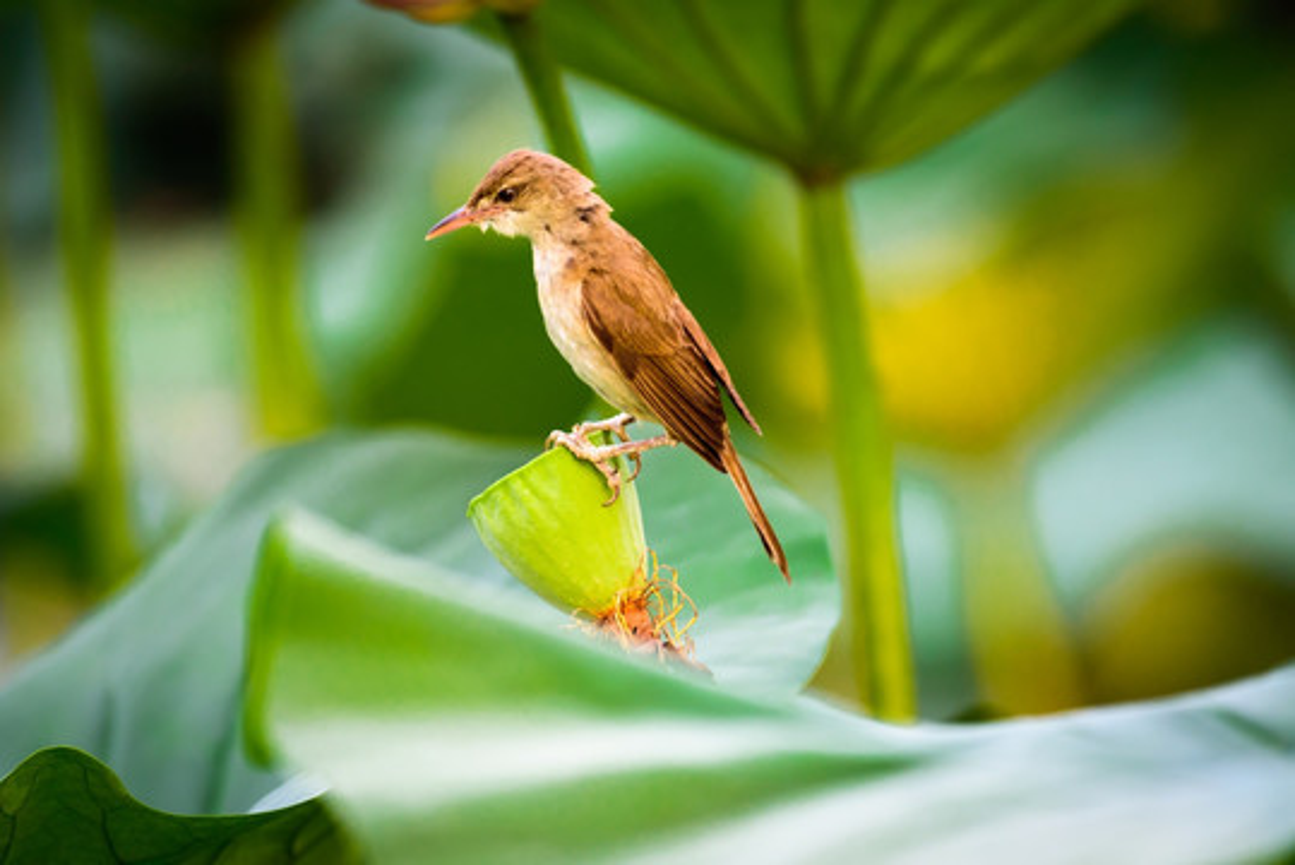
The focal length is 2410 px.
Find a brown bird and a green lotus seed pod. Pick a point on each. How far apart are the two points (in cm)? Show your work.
Brown bird: at (616, 323), depth ≈ 74.2 cm
Green lotus seed pod: at (563, 532), depth ≈ 71.8 cm
Difference across the image ≈ 6.5 cm
Depth difference = 74.2 − 71.8 = 2.4 cm
Total distance = √(difference across the image² + depth difference²) = √(6.5² + 2.4²) = 6.9 cm
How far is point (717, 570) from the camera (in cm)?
86.8
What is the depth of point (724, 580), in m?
0.865
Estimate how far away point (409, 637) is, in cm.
64.3
